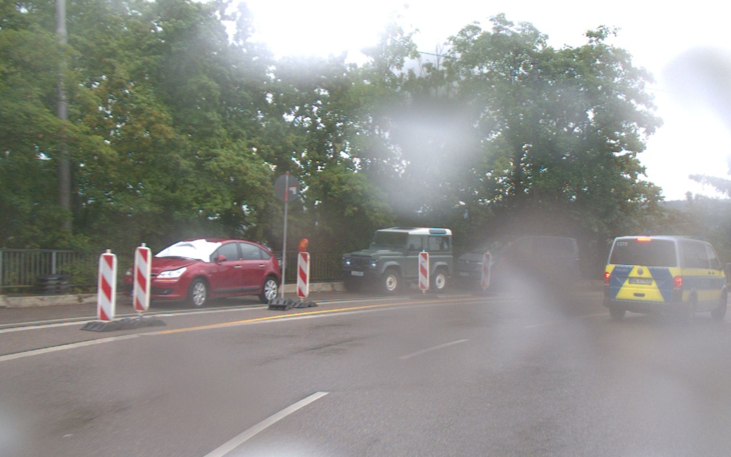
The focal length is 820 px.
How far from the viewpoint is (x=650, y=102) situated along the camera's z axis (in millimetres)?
33735

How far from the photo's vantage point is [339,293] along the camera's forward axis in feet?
82.6

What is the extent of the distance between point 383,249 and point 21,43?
1248 cm

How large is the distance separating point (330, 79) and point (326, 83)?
14.9 inches

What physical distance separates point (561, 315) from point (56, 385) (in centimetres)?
1324

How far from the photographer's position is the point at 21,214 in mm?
19513

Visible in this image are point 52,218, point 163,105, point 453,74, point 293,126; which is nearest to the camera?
point 52,218

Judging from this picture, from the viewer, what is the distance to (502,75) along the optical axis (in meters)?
38.1

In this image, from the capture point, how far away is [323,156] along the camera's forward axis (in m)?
35.4

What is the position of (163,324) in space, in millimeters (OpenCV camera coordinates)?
(-3421, 1553, 13865)

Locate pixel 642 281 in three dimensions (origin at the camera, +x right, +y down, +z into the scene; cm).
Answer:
(617, 112, 1836)

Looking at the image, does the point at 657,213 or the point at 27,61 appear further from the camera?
the point at 657,213

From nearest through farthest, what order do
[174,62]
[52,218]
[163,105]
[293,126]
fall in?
[52,218], [163,105], [174,62], [293,126]

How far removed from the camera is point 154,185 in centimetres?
2206

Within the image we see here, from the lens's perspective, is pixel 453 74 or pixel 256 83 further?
pixel 453 74

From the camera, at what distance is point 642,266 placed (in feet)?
60.1

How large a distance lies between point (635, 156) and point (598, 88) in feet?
19.9

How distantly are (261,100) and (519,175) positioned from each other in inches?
521

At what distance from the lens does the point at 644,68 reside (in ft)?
112

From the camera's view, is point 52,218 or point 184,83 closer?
point 52,218

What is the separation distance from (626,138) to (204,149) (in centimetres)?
1747

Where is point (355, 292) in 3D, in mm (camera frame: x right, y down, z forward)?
(-329, 1892, 25612)

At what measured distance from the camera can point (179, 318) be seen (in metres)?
15.6
